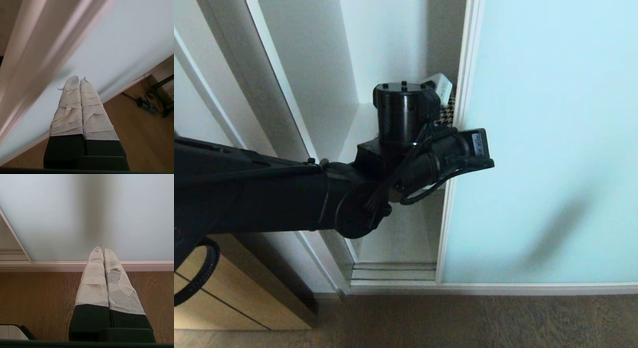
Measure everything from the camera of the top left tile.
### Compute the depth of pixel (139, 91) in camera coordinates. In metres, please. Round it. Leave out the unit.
1.81

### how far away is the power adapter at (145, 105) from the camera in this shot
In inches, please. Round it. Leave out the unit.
64

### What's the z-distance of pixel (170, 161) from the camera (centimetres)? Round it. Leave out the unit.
152

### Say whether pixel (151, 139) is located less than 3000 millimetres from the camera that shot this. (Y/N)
Y.

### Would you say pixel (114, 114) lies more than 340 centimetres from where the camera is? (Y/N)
N.

